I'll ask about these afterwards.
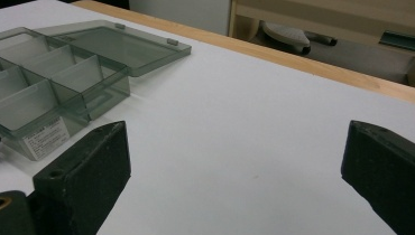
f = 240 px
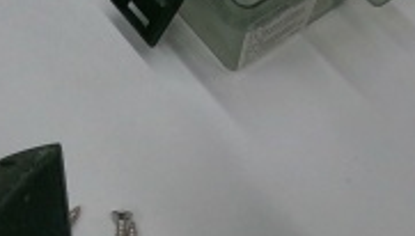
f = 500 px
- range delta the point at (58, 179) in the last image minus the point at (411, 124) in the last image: -90 millimeters
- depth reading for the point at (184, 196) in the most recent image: 167 millimeters
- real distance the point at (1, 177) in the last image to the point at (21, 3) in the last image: 132 millimeters
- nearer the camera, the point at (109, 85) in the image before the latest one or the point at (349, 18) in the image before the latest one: The point at (109, 85) in the image before the latest one
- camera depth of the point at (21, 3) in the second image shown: 197 millimeters
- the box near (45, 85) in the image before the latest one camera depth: 249 millimeters
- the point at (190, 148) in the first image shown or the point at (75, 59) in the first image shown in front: The point at (190, 148) in the first image shown
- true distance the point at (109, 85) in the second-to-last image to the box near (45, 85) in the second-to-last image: 61 millimeters
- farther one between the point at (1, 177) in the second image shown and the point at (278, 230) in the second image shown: The point at (278, 230) in the second image shown
